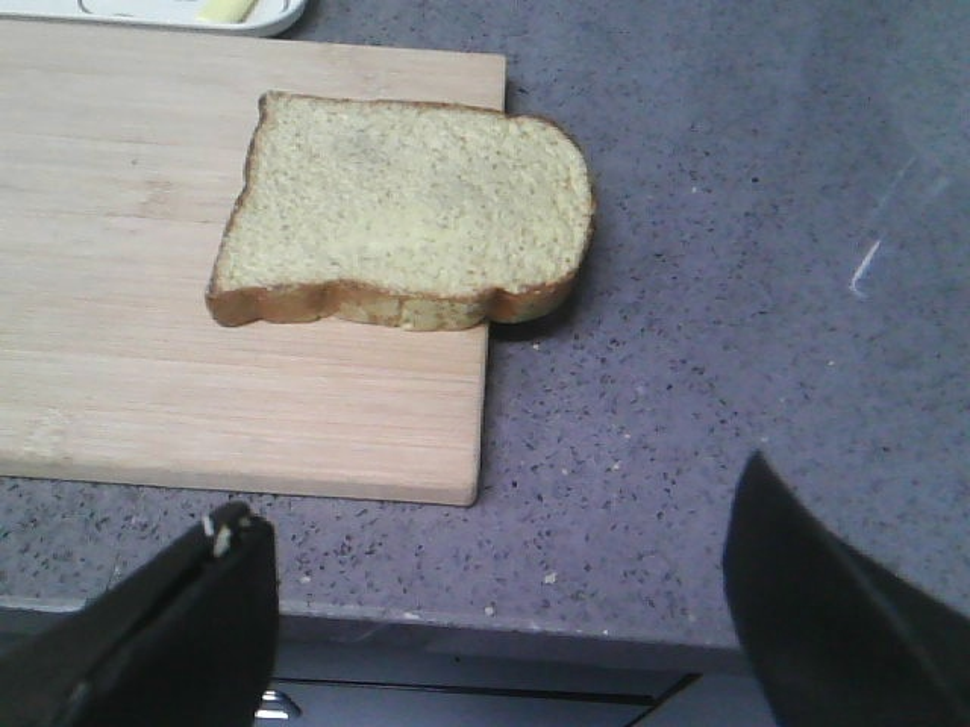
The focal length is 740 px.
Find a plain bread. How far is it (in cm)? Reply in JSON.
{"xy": [405, 212], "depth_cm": 29.3}
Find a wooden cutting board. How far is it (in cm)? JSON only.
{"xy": [123, 271], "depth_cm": 29.2}
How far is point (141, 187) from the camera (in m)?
0.32
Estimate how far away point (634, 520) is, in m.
0.26
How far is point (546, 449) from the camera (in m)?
0.27
